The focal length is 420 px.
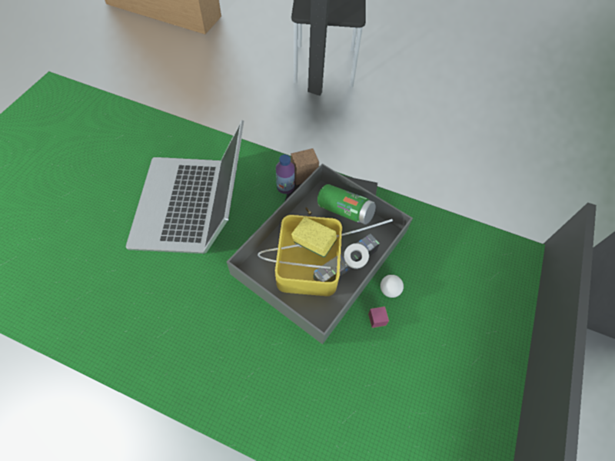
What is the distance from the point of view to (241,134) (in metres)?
1.093

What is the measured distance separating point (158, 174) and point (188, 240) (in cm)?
25.7

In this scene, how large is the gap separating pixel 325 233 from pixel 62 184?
0.797 meters

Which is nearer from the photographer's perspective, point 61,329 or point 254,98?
point 61,329

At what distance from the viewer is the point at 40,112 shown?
4.473 ft

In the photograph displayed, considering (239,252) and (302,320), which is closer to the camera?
(302,320)

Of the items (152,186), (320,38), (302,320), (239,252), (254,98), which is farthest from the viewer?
(254,98)

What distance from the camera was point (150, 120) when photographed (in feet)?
4.464

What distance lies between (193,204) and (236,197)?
0.407ft

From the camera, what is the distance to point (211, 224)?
3.606 feet

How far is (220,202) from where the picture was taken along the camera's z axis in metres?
1.072

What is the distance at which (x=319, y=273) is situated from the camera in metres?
1.043

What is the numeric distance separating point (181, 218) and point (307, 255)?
0.368 m

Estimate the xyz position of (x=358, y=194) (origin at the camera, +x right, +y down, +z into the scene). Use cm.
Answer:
(14.5, -10.4, 117.9)

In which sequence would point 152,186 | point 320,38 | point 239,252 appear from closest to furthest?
point 239,252 → point 152,186 → point 320,38

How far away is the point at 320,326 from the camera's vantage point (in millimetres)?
1024

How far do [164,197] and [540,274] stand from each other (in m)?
1.061

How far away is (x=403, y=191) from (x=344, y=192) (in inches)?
52.88

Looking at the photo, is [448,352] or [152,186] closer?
[448,352]

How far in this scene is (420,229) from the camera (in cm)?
117.9

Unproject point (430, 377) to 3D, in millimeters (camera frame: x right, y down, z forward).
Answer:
(287, 345, 973)

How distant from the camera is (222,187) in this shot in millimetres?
1100

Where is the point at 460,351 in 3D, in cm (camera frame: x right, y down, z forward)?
(37.0, 29.3, 100.7)
